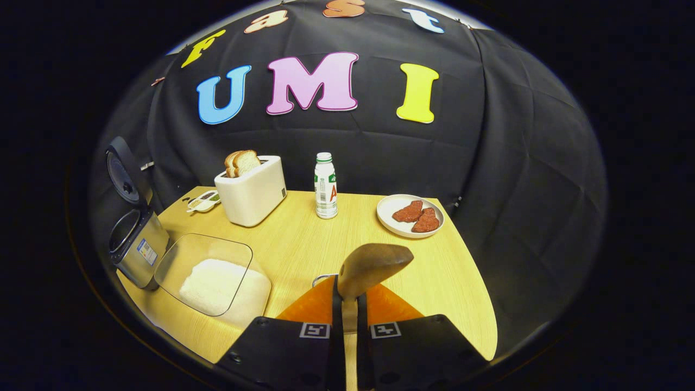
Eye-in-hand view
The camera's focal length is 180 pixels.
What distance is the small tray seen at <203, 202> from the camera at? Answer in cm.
49.7 cm or so.

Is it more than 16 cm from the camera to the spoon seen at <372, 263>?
No

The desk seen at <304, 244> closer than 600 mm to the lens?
Yes

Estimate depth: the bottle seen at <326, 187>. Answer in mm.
Its depth is about 443 mm.

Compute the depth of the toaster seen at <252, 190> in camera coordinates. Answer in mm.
About 411 mm.

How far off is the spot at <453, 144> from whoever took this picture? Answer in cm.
61.4 cm from the camera.

